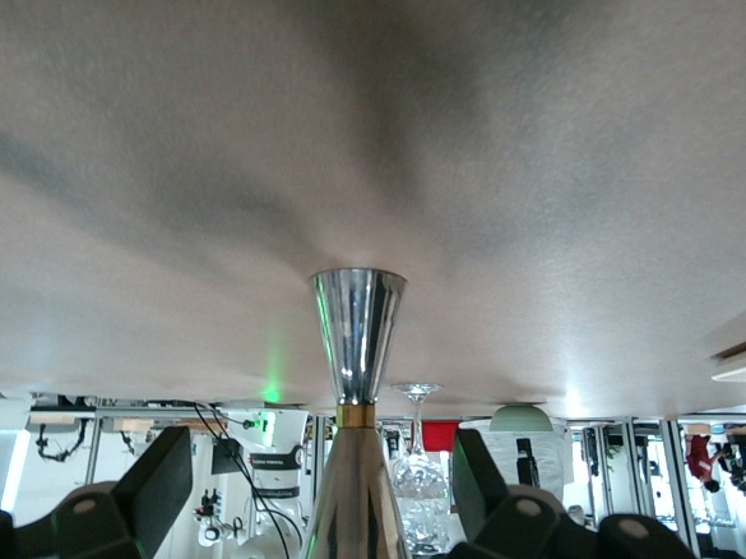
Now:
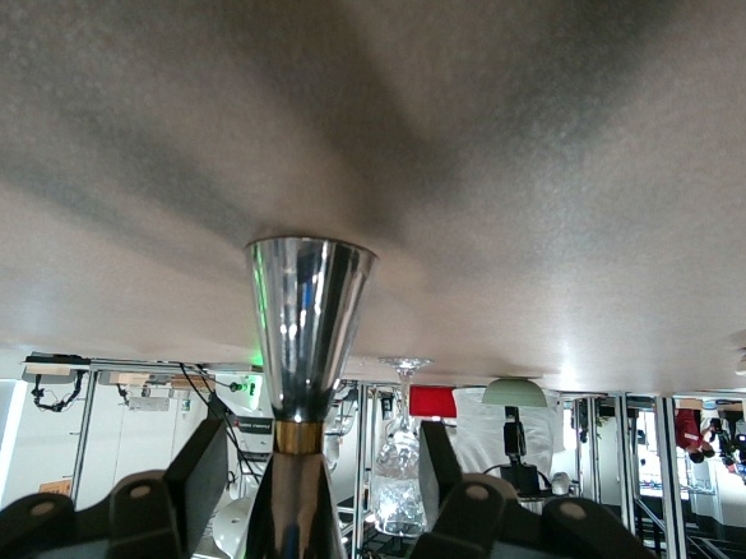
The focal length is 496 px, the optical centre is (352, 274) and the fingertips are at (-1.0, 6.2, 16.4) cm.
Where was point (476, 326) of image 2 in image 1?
[482, 342]
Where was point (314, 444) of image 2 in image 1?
[369, 420]
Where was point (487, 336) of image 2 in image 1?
[492, 353]
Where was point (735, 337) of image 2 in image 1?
[705, 342]
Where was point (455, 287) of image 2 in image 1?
[464, 302]
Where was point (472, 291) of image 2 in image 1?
[478, 304]
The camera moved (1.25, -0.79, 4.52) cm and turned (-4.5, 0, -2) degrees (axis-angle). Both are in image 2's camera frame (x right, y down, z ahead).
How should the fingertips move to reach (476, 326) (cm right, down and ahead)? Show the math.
Match in image 1: (482, 342)
Lens distortion: small
Without the rotation = (482, 342) rotated by (4.5, 0, 2) degrees = (479, 307)
Parallax in y = 307 - 326 = -19 px
Pixels from centre = 307 - 274 = 33 px
Depth = (focal length * move down - pixels from centre * move ahead) / parallax = (496 * (-0.79) - 33 * 4.52) / (-19) = (-391.84 - 149.16) / (-19) = -541 / (-19) = 28.5 cm
Right of the camera = (x - centre x) * depth / focal length = (476 - 352) * 28.5 / 496 = 7.1 cm
Down from the camera = (y - centre y) * depth / focal length = (326 - 274) * 28.5 / 496 = 3.0 cm
Offset = (right, down, depth) - fingertips = (7.1, 3.0, 28.5) - (-1.0, 6.2, 16.4) = (8.1, -3.2, 12.1) cm
Between the fingers? no
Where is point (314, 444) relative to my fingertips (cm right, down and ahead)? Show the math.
Match in image 1: (369, 420)
Lens distortion: small
Without the rotation = (369, 420) rotated by (4.5, 0, 2) degrees = (364, 379)
Parallax in y = 379 - 444 = -65 px
Pixels from centre = 379 - 274 = 105 px
Depth = (focal length * move down - pixels from centre * move ahead) / parallax = (496 * (-0.79) - 105 * 4.52) / (-65) = (-391.84 - 474.6) / (-65) = -866.44 / (-65) = 13.3 cm
Right of the camera = (x - centre x) * depth / focal length = (314 - 352) * 13.3 / 496 = -1.0 cm
Down from the camera = (y - centre y) * depth / focal length = (444 - 274) * 13.3 / 496 = 4.6 cm
Offset = (right, down, depth) - fingertips = (-1.0, 4.6, 13.3) - (-1.0, 6.2, 16.4) = (0.0, -1.6, -3.1) cm
Between the fingers? no
